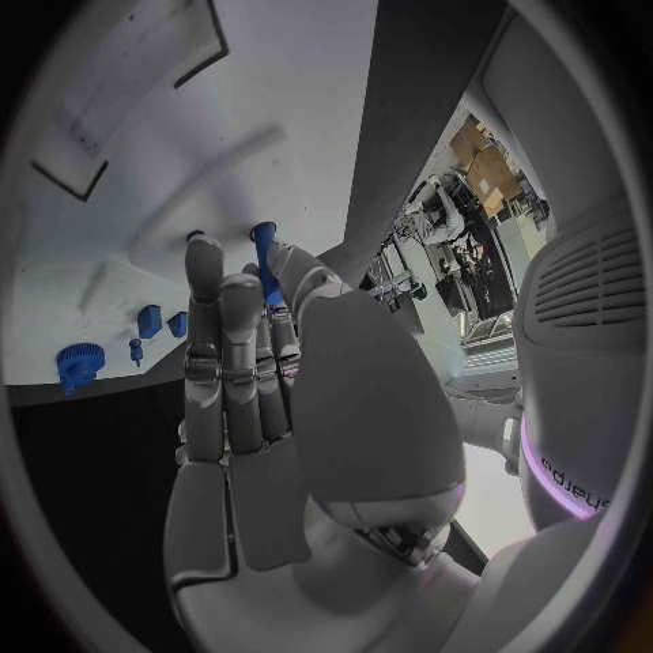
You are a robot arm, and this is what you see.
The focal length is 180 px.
Of point 265,155 and the slim blue peg at 267,264, the one farther from the camera is the slim blue peg at 267,264.
Between point 182,242 and point 366,196, the greater distance from the camera belongs to point 366,196.
The camera is separated from point 456,237 by 81.1 in.
Point 464,257 sits 80.4 in from the camera.
